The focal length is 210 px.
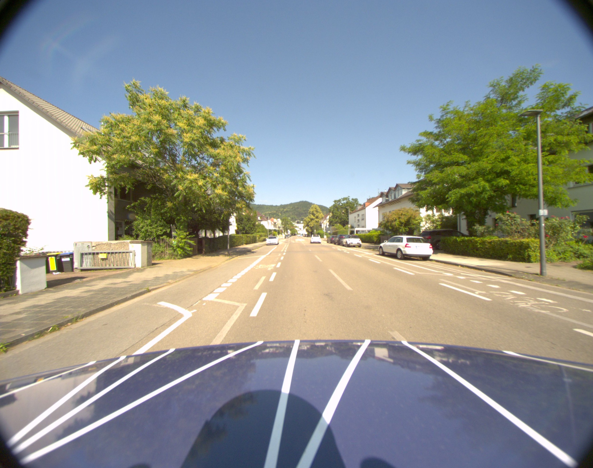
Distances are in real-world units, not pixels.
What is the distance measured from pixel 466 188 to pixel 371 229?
28.0 meters

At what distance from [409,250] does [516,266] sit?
438cm

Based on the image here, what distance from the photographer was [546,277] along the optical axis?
7236mm

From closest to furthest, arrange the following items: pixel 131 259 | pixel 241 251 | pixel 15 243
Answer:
1. pixel 15 243
2. pixel 131 259
3. pixel 241 251

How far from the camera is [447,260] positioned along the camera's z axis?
12333 mm

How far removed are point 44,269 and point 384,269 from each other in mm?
11825

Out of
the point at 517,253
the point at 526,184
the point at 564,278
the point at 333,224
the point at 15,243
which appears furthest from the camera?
the point at 333,224

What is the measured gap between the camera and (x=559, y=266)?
9001 millimetres

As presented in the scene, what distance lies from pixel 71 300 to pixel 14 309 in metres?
0.90

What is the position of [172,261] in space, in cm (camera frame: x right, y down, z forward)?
(-766, 156, 1276)

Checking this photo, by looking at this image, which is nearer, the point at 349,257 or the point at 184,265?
the point at 184,265

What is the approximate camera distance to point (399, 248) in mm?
12220

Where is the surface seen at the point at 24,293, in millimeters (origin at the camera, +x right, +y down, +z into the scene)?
(-7246, 1508, 5524)

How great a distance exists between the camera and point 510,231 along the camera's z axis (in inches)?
464

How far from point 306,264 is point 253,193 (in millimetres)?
7060

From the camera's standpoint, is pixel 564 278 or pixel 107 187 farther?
pixel 107 187

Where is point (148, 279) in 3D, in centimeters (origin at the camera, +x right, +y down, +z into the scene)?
(-585, 169, 817)

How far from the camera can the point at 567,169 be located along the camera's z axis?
33.7 feet

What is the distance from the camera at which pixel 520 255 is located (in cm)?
1000

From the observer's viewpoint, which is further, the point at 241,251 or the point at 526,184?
the point at 241,251

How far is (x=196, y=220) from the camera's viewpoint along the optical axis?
15.1 metres

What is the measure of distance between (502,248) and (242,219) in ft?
107

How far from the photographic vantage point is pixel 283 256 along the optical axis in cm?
1522
